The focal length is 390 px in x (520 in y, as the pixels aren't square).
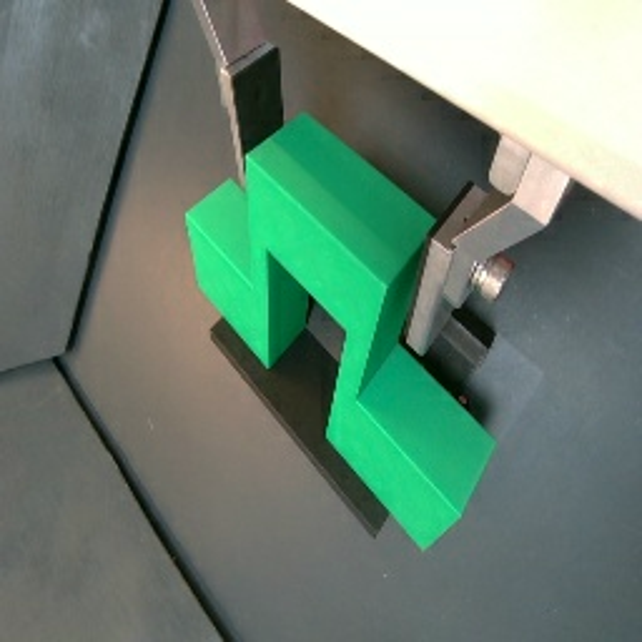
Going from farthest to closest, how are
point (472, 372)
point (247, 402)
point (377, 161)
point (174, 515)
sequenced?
point (174, 515)
point (247, 402)
point (377, 161)
point (472, 372)

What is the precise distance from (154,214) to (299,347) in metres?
0.149

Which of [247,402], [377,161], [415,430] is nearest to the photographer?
[415,430]

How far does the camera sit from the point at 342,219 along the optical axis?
124 mm

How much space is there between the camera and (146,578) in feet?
0.938

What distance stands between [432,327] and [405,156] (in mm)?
103

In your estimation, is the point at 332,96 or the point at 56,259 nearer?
the point at 332,96

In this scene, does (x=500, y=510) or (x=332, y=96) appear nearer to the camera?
(x=500, y=510)

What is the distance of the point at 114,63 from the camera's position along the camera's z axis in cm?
27.3

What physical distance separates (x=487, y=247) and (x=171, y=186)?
0.787 ft

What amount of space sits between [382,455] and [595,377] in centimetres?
9.7

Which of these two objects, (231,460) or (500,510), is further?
(231,460)

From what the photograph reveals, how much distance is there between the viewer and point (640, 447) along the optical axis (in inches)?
6.43

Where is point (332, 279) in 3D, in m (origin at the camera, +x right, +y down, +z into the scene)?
(0.006, -0.010, 0.131)

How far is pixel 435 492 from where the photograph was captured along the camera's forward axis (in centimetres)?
14.6

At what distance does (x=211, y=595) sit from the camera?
0.284 metres

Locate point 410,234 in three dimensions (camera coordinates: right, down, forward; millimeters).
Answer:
(30, -20, 124)

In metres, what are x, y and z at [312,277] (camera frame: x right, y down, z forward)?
(-0.001, -0.012, 0.139)

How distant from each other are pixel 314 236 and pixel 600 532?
162mm

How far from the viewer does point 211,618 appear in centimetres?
28.5

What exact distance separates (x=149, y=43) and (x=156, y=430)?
21.2cm

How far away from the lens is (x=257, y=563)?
10.34 inches

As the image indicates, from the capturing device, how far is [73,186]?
0.971ft
